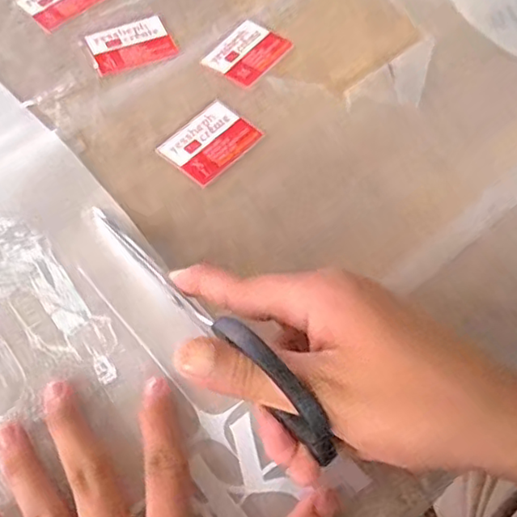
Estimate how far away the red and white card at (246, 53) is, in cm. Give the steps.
Opposite edges: (201, 61), (292, 45)
Physical span ≈ 5.9 cm
Apparent span = √((292 - 201)² + (61 - 45)²) = 92 px
Focal length ≈ 600 px
Distance = focal length × physical span / apparent span = 600 × 5.9 / 92 = 38.5 cm
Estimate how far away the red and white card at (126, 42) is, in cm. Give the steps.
Opposite edges: (92, 58), (170, 35)
Physical span ≈ 5.3 cm
Apparent span = √((170 - 92)² + (58 - 35)²) = 81 px
Distance = focal length × physical span / apparent span = 600 × 5.3 / 81 = 39.3 cm
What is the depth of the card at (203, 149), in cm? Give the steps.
Opposite edges: (180, 171), (243, 117)
Physical span ≈ 4.8 cm
Apparent span = √((243 - 180)² + (171 - 117)²) = 83 px
Distance = focal length × physical span / apparent span = 600 × 4.8 / 83 = 34.7 cm
